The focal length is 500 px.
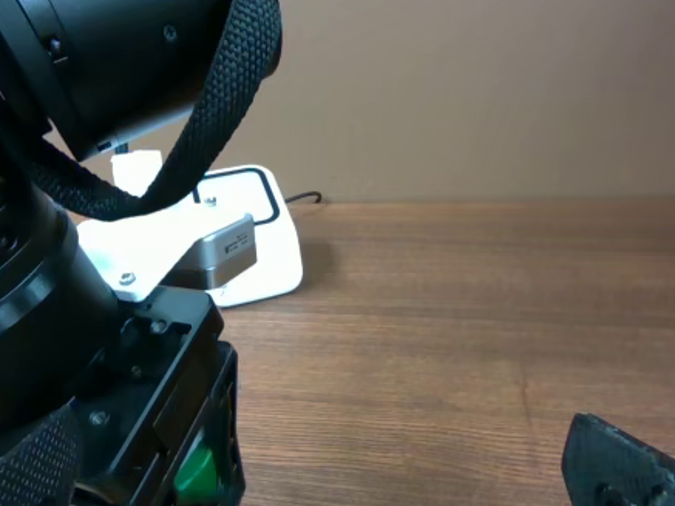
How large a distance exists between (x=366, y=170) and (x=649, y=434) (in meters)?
0.40

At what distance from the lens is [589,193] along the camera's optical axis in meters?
0.59

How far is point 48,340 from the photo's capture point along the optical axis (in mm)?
124

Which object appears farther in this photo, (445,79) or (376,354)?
(445,79)

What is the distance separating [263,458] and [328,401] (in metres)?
0.06

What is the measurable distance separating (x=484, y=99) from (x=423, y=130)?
71mm

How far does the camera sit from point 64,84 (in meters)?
0.10

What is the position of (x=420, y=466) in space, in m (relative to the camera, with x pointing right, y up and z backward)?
(0.047, -0.122, -0.286)

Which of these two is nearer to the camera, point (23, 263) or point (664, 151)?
point (23, 263)

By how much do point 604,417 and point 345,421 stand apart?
6.23 inches

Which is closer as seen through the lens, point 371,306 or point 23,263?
point 23,263

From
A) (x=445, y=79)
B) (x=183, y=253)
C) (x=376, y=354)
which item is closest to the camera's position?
(x=183, y=253)

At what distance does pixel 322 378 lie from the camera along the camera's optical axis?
1.161 feet

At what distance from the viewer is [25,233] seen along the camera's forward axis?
0.11 meters

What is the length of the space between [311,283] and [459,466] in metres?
0.23

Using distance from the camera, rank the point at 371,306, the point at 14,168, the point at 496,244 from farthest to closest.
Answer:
the point at 496,244
the point at 371,306
the point at 14,168

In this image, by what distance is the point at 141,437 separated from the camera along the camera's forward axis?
0.425ft

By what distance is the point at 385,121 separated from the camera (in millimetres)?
572

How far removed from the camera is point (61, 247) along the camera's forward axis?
0.409 ft

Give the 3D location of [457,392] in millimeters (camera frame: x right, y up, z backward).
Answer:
(80, -92, -333)

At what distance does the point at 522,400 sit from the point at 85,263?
28.1 cm

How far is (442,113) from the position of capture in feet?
1.83

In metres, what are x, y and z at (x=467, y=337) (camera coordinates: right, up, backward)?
(0.098, -0.064, -0.382)
